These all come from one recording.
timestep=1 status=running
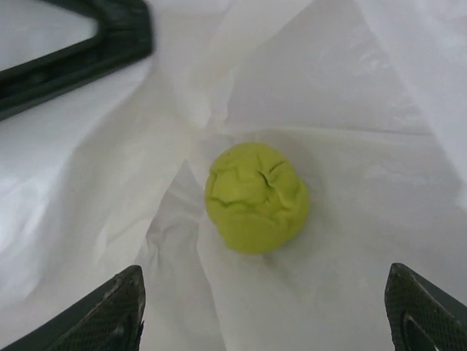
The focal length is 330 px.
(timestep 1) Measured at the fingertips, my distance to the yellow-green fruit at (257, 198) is 4.2 in.
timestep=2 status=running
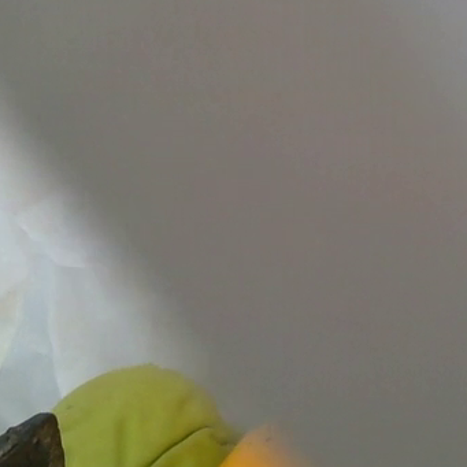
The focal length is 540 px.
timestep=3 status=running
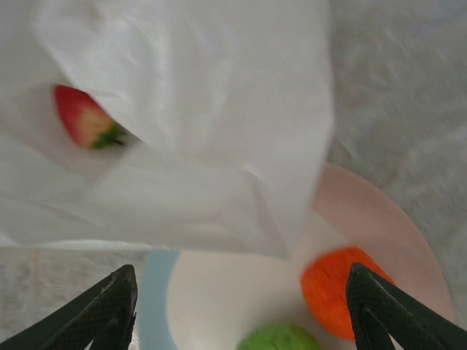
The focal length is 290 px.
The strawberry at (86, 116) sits 9.6 in from the gripper's fingertips.
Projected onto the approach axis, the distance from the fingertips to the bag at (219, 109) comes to 3.0 in.
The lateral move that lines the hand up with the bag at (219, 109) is 0.5 in to the left.
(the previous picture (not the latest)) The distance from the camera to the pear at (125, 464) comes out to 5.5 in.
